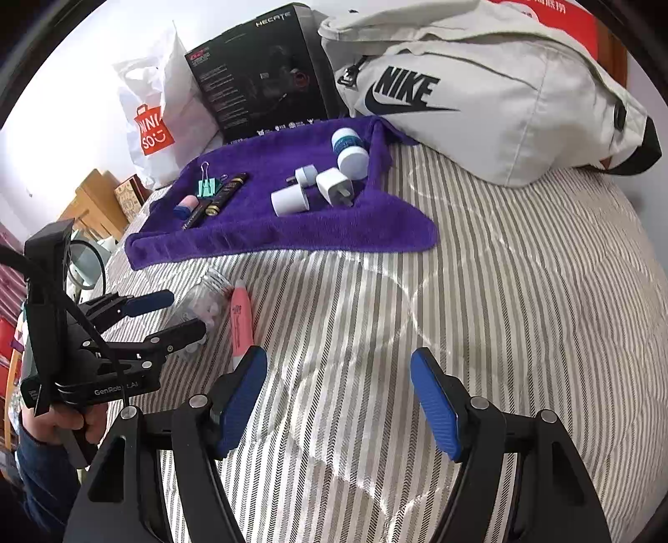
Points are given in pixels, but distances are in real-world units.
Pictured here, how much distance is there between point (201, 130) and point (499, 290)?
0.519m

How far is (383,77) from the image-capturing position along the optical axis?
0.232m

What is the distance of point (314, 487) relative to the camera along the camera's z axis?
123mm

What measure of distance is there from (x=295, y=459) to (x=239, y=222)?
19.8cm

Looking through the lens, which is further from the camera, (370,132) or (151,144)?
(151,144)

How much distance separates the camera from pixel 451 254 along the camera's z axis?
0.627 ft

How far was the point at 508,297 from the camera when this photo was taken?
16.0cm

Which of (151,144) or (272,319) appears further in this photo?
(151,144)

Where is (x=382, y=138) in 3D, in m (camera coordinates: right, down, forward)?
(0.050, -0.168, 0.258)

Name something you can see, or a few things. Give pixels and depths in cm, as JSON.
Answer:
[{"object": "highlighter", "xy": [242, 321], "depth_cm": 19.0}]

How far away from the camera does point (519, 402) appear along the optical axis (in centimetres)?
12.1

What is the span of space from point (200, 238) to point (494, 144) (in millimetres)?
307

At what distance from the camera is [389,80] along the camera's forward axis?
0.747 ft

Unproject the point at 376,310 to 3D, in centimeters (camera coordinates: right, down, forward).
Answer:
(2.7, 1.8, 18.2)

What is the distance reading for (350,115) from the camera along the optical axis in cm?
34.5

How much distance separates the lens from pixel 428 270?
0.614 ft

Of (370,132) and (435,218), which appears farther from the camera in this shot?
(370,132)

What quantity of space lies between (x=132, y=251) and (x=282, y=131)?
0.278m
